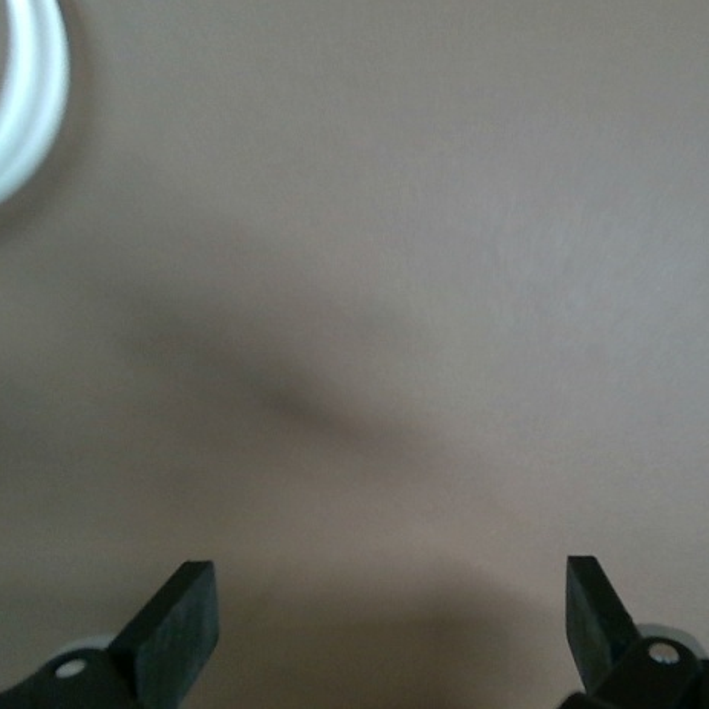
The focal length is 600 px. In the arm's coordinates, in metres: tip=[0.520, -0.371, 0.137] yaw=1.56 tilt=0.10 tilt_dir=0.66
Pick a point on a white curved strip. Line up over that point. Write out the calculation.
White curved strip: pixel (17, 135)
Spot straight below the gripper: (394, 426)
Offset right in the image: about -0.158 m
Offset up in the image: about 0.140 m
Image right, in the arm's axes = (cos(yaw), sin(yaw)) = (cos(1.56), sin(1.56)) = (0.011, 1.000)
Image up, in the arm's axes = (-sin(yaw), cos(yaw)) = (-1.000, 0.011)
Move = offset right * image right + offset up * image up = -0.158 * (0.011, 1.000) + 0.140 * (-1.000, 0.011) = (-0.142, -0.156) m
Target = tip + move = (0.520, -0.371) + (-0.142, -0.156) = (0.378, -0.527) m
Length of the move = sqrt((-0.142)^2 + (-0.156)^2) = 0.211 m
Lined up to begin with (within 0.02 m)? 0.211 >= 0.02, so no
